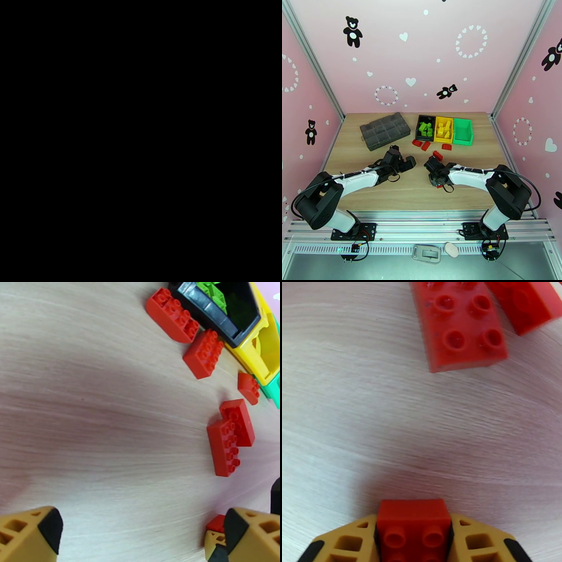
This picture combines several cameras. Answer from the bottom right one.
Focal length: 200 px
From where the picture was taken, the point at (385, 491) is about 8.9 cm away.
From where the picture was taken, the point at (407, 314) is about 8.3 cm away.
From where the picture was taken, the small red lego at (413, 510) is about 7.9 cm away.
